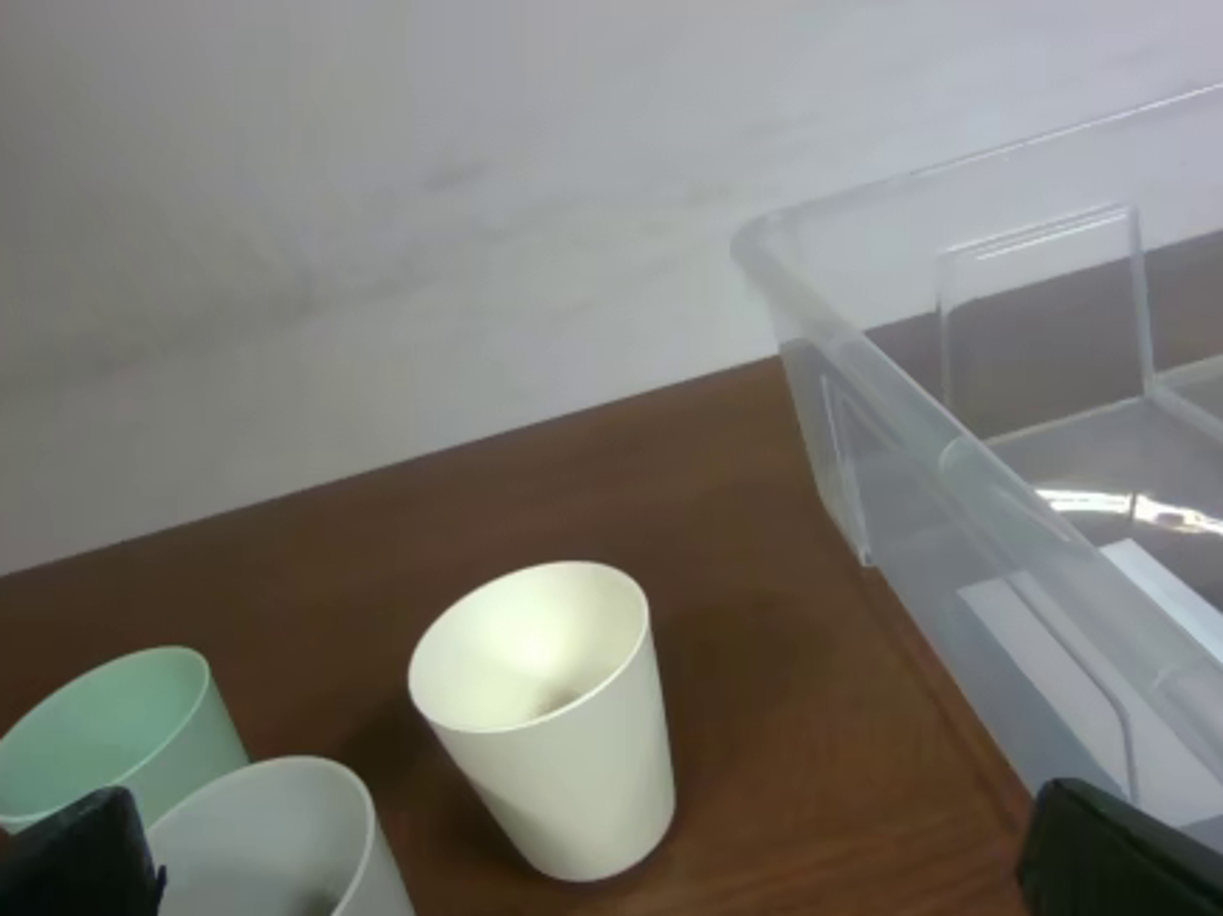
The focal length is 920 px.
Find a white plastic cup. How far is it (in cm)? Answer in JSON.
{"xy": [534, 691], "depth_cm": 32.9}
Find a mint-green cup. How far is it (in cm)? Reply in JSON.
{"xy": [128, 731], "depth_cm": 33.8}
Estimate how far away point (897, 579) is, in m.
0.366
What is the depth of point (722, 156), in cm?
56.4
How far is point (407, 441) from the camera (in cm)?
63.4
